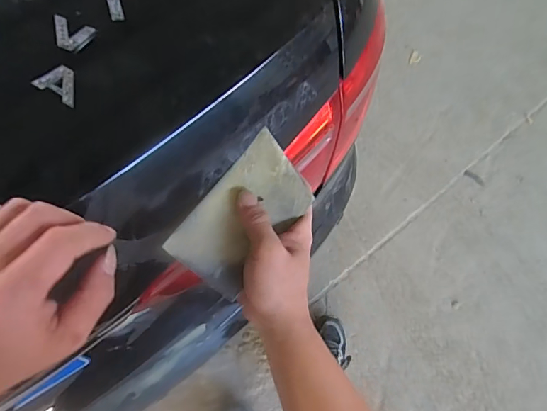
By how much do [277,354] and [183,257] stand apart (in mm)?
109

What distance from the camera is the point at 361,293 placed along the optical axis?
4.189 ft

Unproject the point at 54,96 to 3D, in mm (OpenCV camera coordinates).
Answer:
(-153, -76, 289)

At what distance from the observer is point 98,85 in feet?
0.971

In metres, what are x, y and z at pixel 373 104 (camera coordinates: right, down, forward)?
(0.344, -0.346, 1.416)

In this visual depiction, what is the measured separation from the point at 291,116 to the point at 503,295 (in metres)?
1.212

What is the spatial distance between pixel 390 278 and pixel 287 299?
1037 millimetres

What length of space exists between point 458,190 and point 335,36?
1152 mm

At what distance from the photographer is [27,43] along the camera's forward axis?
292 millimetres

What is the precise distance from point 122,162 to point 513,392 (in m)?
1.356

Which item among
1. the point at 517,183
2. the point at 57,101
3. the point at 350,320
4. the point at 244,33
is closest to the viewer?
the point at 57,101

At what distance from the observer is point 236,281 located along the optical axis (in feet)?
1.129

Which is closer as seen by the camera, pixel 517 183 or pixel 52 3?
pixel 52 3

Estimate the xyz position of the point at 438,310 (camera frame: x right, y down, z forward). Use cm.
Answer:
(50.9, 32.5, 127.7)

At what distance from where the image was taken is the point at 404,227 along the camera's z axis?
133.7 cm

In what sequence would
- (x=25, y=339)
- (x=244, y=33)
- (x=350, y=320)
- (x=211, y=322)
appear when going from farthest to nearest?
(x=350, y=320), (x=211, y=322), (x=244, y=33), (x=25, y=339)

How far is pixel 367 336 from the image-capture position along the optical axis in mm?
1242

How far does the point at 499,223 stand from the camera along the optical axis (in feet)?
4.417

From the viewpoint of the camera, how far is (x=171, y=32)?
0.315 meters

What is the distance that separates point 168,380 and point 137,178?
0.442 m

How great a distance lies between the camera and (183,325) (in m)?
0.619

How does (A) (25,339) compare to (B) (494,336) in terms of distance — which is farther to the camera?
(B) (494,336)
